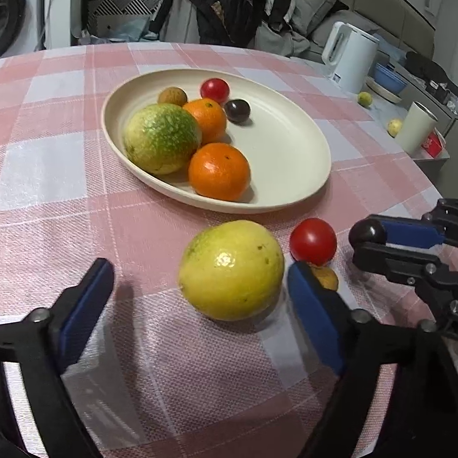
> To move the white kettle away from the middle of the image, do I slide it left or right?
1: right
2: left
1: right
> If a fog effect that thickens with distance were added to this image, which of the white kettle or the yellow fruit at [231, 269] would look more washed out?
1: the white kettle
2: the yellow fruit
1: the white kettle
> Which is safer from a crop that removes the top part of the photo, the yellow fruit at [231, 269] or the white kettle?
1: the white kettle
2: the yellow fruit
2: the yellow fruit
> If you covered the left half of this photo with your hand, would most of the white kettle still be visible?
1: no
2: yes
2: yes
